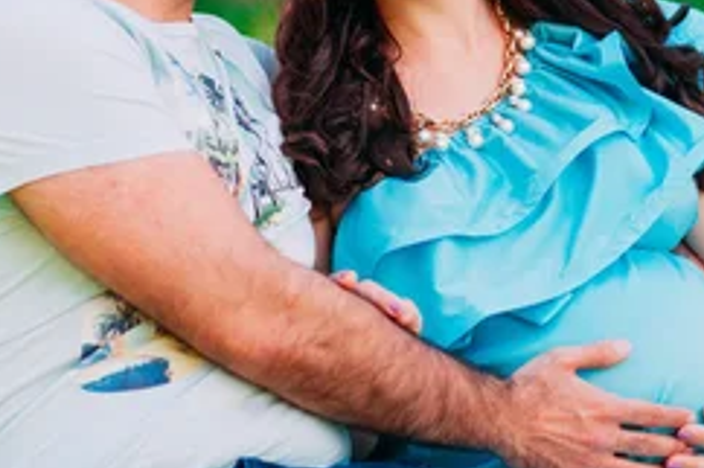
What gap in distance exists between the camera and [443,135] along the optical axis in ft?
12.0

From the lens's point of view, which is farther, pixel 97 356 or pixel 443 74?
pixel 443 74

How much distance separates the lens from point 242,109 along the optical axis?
11.3 ft

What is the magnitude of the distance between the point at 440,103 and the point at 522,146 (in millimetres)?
157

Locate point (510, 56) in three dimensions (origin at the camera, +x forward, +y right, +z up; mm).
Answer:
(3790, 258, 289)

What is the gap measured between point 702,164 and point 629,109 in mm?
147

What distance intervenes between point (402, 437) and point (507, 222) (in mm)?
397

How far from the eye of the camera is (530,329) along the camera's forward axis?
11.5 feet

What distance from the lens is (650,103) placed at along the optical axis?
370 centimetres

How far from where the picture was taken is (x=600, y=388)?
3.46 m

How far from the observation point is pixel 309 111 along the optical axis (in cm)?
354

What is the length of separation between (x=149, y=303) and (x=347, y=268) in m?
0.49

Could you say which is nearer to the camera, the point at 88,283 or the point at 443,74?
the point at 88,283

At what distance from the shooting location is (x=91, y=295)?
3.13m

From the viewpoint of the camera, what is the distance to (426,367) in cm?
327

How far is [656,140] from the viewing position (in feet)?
12.1

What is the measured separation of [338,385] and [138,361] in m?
0.28

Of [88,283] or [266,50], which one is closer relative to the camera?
[88,283]

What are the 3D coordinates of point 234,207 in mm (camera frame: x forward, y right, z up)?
(3144, -157, 35)

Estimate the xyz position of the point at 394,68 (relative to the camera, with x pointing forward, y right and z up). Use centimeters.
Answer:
(370, 7, 26)

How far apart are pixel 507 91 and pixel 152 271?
0.87 meters
